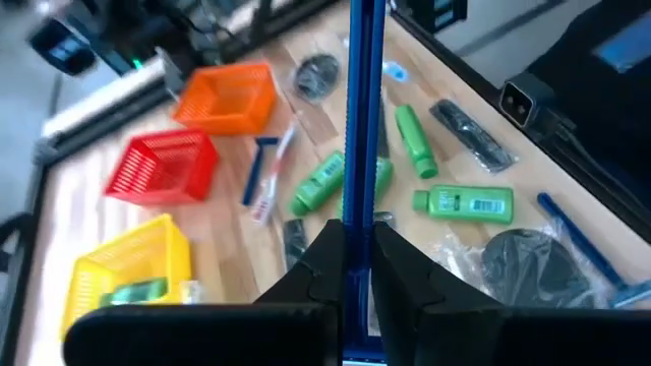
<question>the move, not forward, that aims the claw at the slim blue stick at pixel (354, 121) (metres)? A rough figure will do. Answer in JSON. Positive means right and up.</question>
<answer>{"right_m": 0.00, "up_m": 0.04}</answer>
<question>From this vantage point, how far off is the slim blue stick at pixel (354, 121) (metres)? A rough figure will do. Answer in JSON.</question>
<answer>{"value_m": 0.09}</answer>
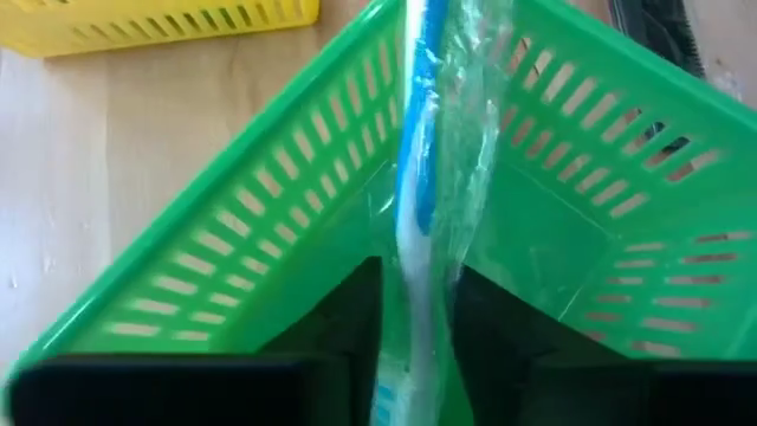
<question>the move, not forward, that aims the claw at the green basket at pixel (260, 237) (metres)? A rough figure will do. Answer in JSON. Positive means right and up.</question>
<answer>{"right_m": -0.05, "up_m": 0.01}</answer>
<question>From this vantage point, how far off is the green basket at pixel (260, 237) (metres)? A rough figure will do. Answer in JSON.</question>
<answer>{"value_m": 0.12}</answer>
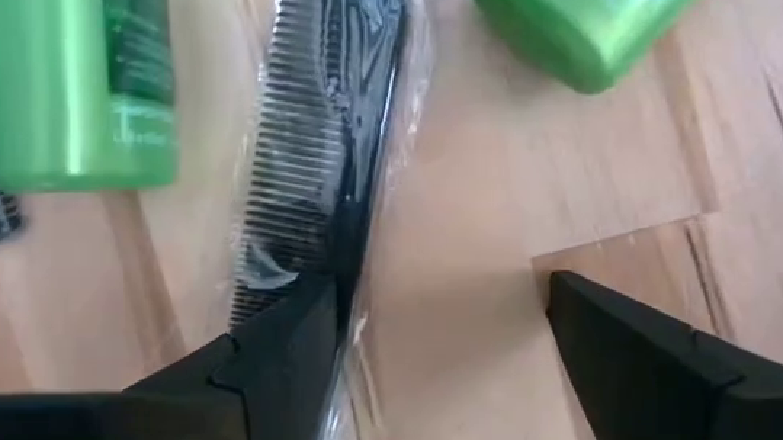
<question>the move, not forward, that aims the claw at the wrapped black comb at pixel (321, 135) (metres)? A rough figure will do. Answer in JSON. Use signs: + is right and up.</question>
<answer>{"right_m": -0.03, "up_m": 0.04}</answer>
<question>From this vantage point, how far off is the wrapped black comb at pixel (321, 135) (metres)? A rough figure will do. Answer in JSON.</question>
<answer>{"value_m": 0.09}</answer>
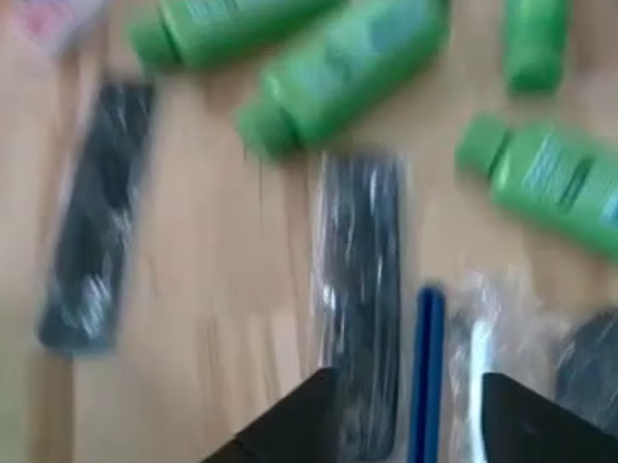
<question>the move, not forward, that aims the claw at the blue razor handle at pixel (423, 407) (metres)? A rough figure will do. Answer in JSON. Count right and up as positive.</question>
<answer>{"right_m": 0.01, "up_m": -0.04}</answer>
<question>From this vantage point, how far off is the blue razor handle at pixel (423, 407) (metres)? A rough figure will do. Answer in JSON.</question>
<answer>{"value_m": 0.19}</answer>
